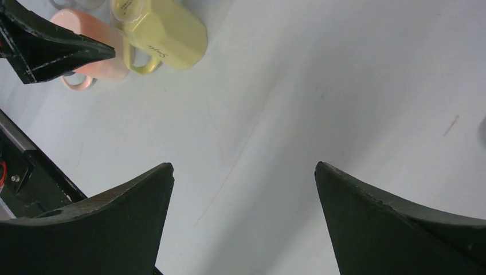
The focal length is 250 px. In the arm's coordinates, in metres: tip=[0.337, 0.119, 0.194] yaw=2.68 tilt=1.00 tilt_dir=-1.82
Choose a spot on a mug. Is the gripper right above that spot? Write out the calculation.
Mug: at (164, 31)
Where the gripper would land: (288, 162)
Error right in the picture ≈ -0.127 m
Error up in the picture ≈ 0.152 m
Picture right, in the arm's axes = (cos(yaw), sin(yaw)) = (cos(2.68), sin(2.68)) = (-0.895, 0.445)
Picture up, in the arm's axes = (-sin(yaw), cos(yaw)) = (-0.445, -0.895)
Move = error right × picture right + error up × picture up = -0.127 × (-0.895, 0.445) + 0.152 × (-0.445, -0.895) = (0.046, -0.193) m
Target = tip + move = (0.337, 0.119) + (0.046, -0.193) = (0.383, -0.074) m
Distance to move = √(0.046² + (-0.193)²) = 0.198 m
Lined up (within 0.02 m)? 0.198 ≥ 0.02, so no
